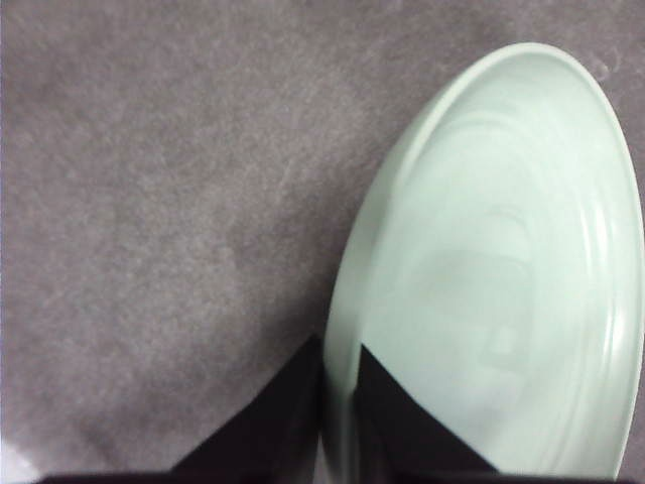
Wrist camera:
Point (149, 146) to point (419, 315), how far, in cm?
roughly 11.2 cm
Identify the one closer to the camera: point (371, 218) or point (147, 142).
point (371, 218)
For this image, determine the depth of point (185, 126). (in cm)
roughly 16.6 cm
